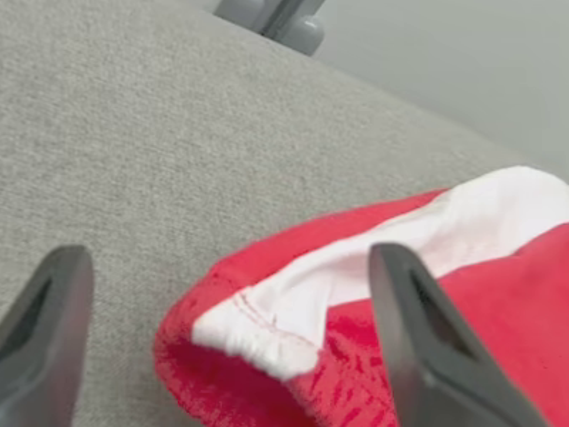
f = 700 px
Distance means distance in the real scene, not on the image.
Prompt: Point x=532, y=32 is how far from point x=381, y=37?
Response: 163 mm

Prompt: How far apart are point x=188, y=116 and point x=464, y=264 in real space, point to point?
Response: 112 mm

Prompt: How far from point x=208, y=162 is point x=453, y=73?
Response: 601 mm

Prompt: Estimate how far from the lens point x=188, y=116 is.
Response: 256 mm

Prompt: Give the depth of point x=130, y=160 relative to the camera.
Response: 220 mm

